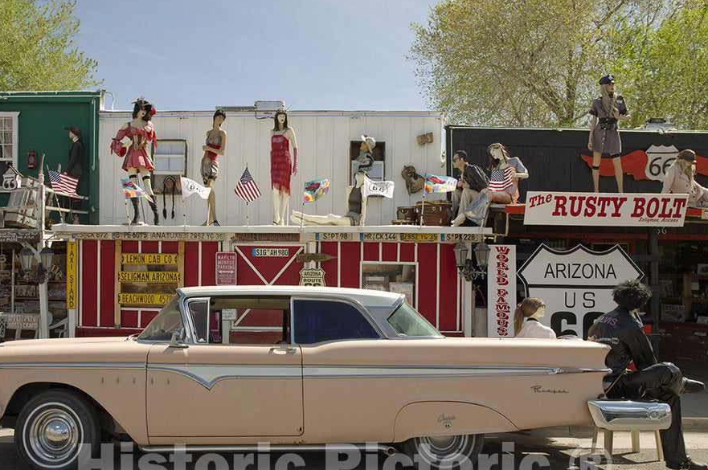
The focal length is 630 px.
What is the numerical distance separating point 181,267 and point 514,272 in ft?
17.4

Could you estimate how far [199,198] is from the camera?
42.6 feet

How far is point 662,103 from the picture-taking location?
2095 cm

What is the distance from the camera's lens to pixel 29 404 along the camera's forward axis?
5.26 m

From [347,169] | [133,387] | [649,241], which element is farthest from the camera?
[347,169]

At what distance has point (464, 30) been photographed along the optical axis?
22.5m

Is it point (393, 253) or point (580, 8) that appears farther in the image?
point (580, 8)

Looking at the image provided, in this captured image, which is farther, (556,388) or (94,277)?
(94,277)

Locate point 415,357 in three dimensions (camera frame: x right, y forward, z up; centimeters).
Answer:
(51, 523, -102)

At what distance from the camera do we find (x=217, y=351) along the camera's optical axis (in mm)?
5243

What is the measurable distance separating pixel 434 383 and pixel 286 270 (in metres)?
5.15

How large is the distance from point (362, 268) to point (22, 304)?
7749 millimetres

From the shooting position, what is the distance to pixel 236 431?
5.16 meters

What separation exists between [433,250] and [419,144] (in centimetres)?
359

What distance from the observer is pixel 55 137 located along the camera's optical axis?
1302cm

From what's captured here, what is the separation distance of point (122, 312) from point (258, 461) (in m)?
5.25

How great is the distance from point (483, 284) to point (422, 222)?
147 cm

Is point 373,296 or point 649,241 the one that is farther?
point 649,241

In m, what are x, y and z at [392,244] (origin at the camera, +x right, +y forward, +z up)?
(0.61, 10.03, -0.15)

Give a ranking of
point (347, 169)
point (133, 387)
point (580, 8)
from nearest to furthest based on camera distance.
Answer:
point (133, 387)
point (347, 169)
point (580, 8)

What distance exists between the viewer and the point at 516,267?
10786mm

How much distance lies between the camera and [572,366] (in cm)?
524

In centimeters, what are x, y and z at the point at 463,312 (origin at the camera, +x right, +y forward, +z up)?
(173, 1001, -122)
